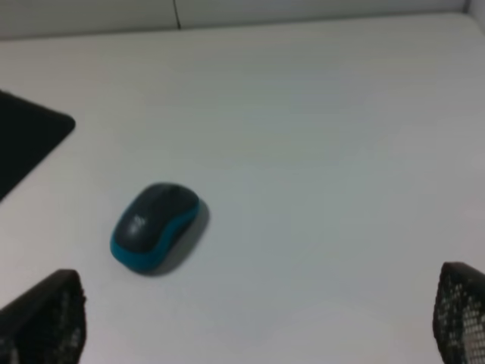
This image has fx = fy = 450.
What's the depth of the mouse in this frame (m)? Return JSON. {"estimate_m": 0.402}
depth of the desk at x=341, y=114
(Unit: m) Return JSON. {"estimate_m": 0.556}
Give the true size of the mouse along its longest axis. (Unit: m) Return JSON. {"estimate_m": 0.092}
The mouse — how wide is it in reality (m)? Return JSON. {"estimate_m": 0.054}
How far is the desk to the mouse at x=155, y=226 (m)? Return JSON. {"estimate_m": 0.279}
